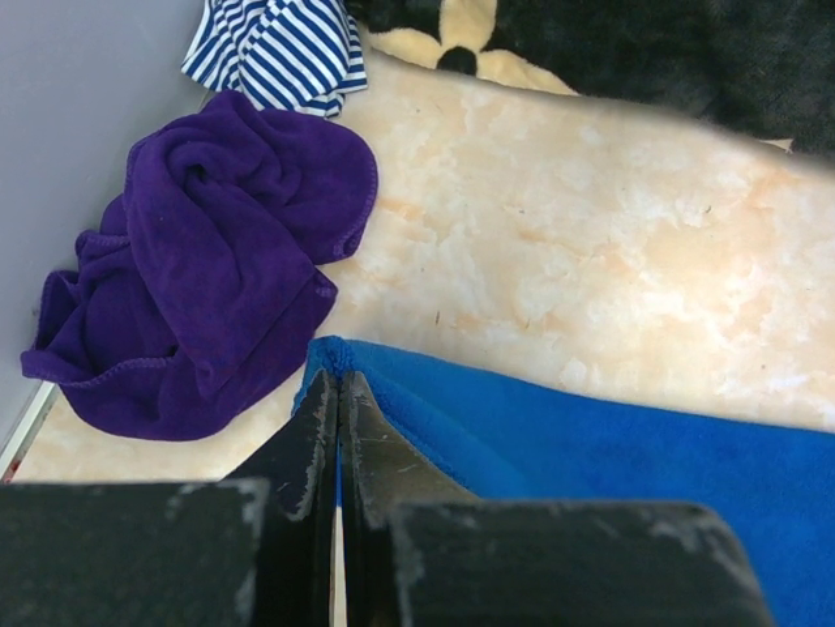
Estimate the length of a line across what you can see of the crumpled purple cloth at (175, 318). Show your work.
Actual span ≈ 24.0 cm
Edge pixels: (102, 430), (310, 115)
Span in the image = √((310 − 102)² + (430 − 115)²) = 377 px
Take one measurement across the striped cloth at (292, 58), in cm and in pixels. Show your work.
Actual span ≈ 12.7 cm
Edge pixels: (184, 58), (363, 58)
Span in the image = 363 − 184 = 179 px
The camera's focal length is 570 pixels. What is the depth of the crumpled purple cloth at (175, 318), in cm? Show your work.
Depth = focal length × actual span ÷ span in the image = 570 × 24.0 ÷ 377 = 36.3 cm
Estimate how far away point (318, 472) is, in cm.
8.3
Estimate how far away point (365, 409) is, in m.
0.113
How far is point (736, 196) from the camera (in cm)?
35.8
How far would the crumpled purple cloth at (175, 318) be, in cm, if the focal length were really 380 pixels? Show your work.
Depth = focal length × actual span ÷ span in the image = 380 × 24.0 ÷ 377 = 24.2 cm
